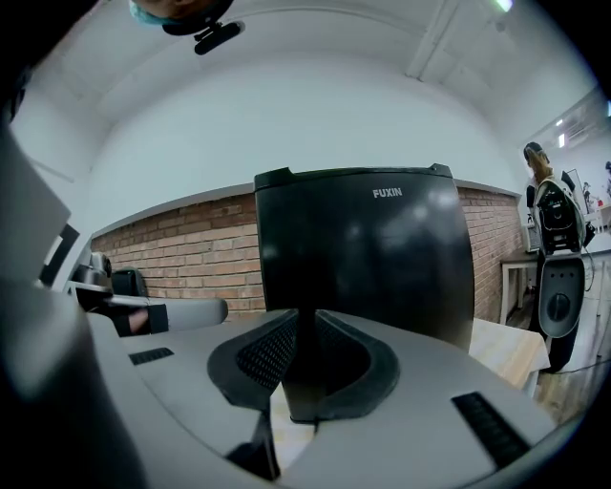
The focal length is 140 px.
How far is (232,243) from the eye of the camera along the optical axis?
0.679 meters

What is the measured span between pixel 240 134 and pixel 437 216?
876mm

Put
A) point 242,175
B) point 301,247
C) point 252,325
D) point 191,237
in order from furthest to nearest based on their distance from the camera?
point 191,237 > point 242,175 > point 301,247 > point 252,325

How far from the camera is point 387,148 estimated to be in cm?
64.0

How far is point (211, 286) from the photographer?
63.9 cm

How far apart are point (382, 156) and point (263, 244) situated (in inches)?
29.82

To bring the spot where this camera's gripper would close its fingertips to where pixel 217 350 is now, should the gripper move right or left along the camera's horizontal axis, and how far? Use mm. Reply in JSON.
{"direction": "left", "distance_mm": 32}

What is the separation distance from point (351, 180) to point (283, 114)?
772mm

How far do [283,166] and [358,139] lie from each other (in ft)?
1.390

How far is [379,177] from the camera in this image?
0.685 feet

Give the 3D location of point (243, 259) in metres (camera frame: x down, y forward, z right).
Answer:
(0.099, 0.668, -0.299)

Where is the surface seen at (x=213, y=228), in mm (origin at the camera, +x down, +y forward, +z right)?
(-54, 686, -485)

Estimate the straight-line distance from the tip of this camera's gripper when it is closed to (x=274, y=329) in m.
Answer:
0.029

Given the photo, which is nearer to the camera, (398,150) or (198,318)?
(198,318)

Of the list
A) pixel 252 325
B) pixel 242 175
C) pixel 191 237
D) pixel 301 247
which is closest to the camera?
pixel 252 325

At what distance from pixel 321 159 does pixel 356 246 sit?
55.4 centimetres

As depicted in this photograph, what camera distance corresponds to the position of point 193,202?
0.634 meters

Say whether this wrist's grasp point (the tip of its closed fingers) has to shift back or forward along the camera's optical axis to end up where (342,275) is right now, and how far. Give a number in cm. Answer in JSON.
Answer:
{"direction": "forward", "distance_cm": 8.5}

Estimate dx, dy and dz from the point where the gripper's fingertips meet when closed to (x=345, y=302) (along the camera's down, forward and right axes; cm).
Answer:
(3.4, 7.8, 6.2)

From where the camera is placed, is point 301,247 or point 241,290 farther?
point 241,290

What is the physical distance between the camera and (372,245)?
19.7 cm

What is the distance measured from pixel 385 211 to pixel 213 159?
2.584 ft

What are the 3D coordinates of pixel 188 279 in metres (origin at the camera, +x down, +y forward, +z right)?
(0.217, 0.636, -0.627)

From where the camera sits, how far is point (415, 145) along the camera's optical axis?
26.04 inches

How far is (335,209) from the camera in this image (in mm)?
206

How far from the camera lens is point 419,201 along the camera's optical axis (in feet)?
0.668

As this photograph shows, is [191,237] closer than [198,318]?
No
